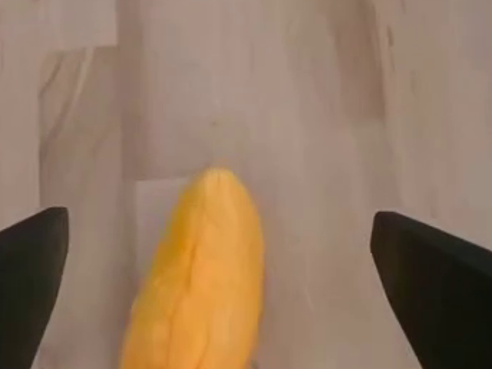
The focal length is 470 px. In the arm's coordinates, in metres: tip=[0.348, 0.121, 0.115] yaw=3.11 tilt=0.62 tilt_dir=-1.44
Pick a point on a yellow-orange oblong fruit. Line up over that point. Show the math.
Yellow-orange oblong fruit: pixel (196, 295)
Going straight down, the gripper lands at: (233, 243)
Error right in the image: about -0.014 m
Error up in the image: about -0.020 m
Image right, in the arm's axes = (cos(yaw), sin(yaw)) = (cos(3.11), sin(3.11)) = (-1.000, 0.032)
Image up, in the arm's axes = (-sin(yaw), cos(yaw)) = (-0.032, -1.000)
Move = error right * image right + error up * image up = -0.014 * (-1.000, 0.032) + (-0.020) * (-0.032, -1.000) = (0.015, 0.020) m
Target = tip + move = (0.348, 0.121) + (0.015, 0.020) = (0.363, 0.141) m
Length of the move = sqrt(0.015^2 + 0.020^2) = 0.025 m
Lined up before moving (within 0.02 m)? 0.025 >= 0.02, so no
